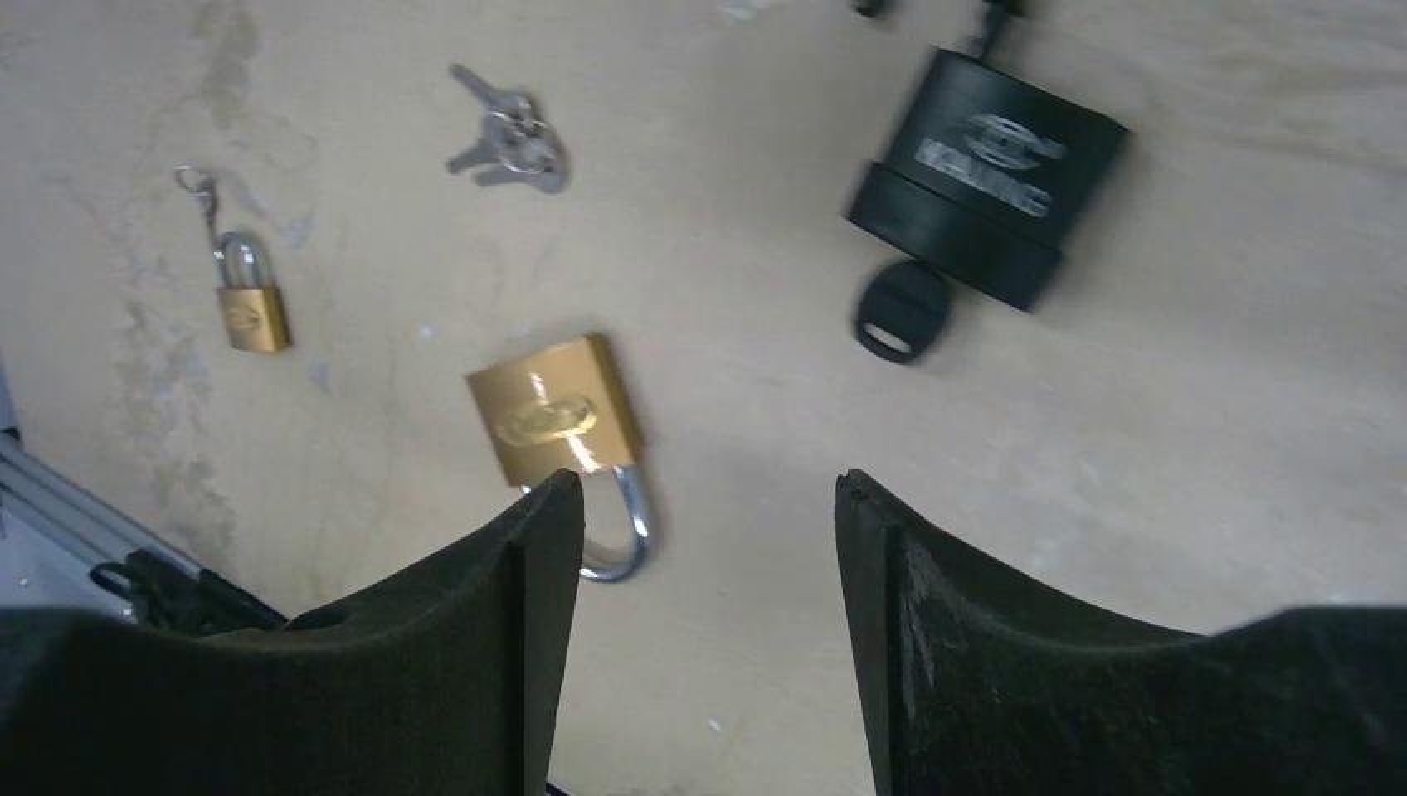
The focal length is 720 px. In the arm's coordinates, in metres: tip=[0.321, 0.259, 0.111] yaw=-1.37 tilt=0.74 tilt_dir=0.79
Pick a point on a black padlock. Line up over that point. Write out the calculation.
Black padlock: at (974, 194)
Where the gripper would land: (852, 376)
Error right in the image ~ 0.037 m
Error up in the image ~ 0.057 m
Image right, in the arm's axes = (cos(yaw), sin(yaw)) = (cos(-1.37), sin(-1.37)) = (0.199, -0.980)
Image up, in the arm's axes = (-sin(yaw), cos(yaw)) = (0.980, 0.199)
Move = error right * image right + error up * image up = 0.037 * (0.199, -0.980) + 0.057 * (0.980, 0.199) = (0.063, -0.025) m
Target = tip + move = (0.321, 0.259) + (0.063, -0.025) = (0.384, 0.234) m
Distance to move = sqrt(0.063**2 + (-0.025)**2) = 0.068 m
Lined up before the move (within 0.02 m)? 0.068 >= 0.02, so no
